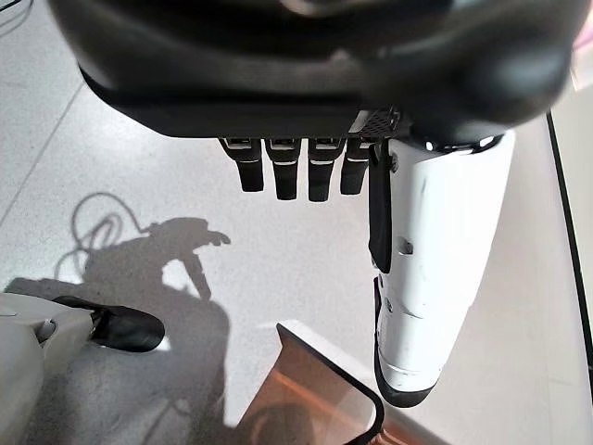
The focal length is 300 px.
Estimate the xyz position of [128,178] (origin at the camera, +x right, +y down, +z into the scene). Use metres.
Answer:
(-0.321, -0.074, 0.548)

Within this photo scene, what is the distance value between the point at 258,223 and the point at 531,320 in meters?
1.038

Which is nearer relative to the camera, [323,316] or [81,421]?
[81,421]

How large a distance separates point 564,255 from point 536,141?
0.525 m

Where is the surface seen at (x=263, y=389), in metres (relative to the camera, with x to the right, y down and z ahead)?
(-0.078, 0.328, 0.575)

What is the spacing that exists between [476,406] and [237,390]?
2.301 ft

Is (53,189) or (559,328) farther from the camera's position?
(559,328)

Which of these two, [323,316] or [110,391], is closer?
[110,391]

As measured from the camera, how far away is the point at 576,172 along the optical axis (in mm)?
1316

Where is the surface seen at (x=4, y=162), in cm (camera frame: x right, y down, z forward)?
(-47.5, -8.9, 47.2)

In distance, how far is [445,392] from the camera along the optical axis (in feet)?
2.621

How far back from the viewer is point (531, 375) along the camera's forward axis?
0.984 metres

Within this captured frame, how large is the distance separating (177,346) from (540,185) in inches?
59.68

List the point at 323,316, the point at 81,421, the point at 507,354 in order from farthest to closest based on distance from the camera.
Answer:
the point at 507,354, the point at 323,316, the point at 81,421

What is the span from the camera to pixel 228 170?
0.643 metres

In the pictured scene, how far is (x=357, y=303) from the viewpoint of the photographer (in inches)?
28.41

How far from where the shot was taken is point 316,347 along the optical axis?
652 mm

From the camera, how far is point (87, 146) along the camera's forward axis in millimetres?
529

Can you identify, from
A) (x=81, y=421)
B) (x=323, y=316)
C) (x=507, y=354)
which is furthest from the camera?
(x=507, y=354)

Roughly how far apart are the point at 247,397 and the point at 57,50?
728mm

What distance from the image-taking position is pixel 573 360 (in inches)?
44.00

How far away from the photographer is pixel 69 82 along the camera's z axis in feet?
1.774

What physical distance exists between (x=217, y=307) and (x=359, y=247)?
37.2 centimetres
